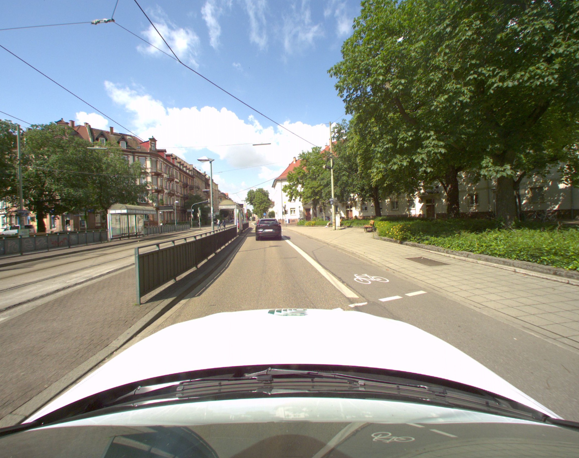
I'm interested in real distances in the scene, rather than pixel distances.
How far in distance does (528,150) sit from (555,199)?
82.7 ft

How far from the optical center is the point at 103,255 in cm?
1123

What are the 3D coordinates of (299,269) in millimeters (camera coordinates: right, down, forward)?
(284, 1187, 7284)

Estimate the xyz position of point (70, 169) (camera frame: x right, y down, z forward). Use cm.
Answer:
(-2339, -628, 2478)

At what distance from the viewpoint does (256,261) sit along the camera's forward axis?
28.3 feet

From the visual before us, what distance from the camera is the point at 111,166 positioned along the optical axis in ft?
95.8

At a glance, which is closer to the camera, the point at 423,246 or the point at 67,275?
the point at 67,275

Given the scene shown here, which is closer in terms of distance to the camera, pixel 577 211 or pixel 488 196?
pixel 577 211

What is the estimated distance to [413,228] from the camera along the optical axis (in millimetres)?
10679

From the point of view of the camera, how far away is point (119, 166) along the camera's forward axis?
28689 millimetres

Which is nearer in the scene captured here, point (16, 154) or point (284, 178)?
point (16, 154)

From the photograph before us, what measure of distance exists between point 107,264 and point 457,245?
480 inches

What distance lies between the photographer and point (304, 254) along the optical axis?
32.4 ft

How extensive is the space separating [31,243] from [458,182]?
25430 mm

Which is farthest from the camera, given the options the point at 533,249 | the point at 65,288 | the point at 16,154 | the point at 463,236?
the point at 16,154

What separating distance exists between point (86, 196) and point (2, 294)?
26832 mm

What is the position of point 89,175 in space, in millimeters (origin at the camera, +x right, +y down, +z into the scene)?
(-22885, -6071, 26561)

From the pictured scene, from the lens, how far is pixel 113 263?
350 inches

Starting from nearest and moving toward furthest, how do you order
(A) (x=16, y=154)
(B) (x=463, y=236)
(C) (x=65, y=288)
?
(C) (x=65, y=288) → (B) (x=463, y=236) → (A) (x=16, y=154)

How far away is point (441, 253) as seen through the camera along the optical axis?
829cm

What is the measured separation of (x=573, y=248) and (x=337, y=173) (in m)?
23.5

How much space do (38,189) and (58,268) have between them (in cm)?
2187

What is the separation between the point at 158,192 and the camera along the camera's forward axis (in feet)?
166
